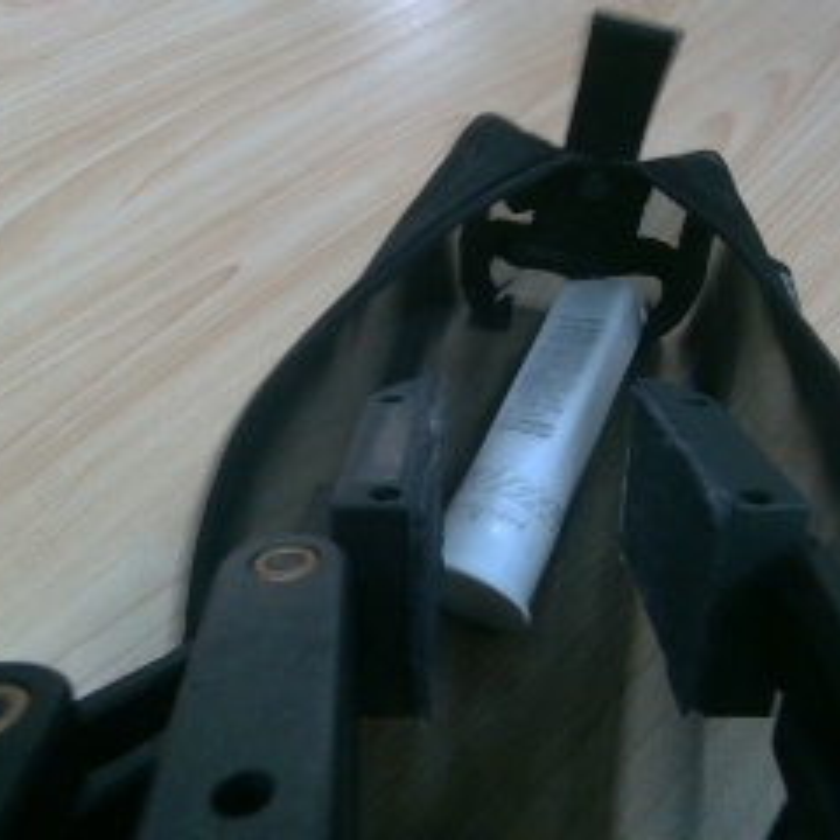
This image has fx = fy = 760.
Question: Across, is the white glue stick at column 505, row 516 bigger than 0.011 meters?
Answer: Yes

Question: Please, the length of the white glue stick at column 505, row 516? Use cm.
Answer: Roughly 8.9 centimeters.

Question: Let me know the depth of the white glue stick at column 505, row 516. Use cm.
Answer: 16.0 centimeters.

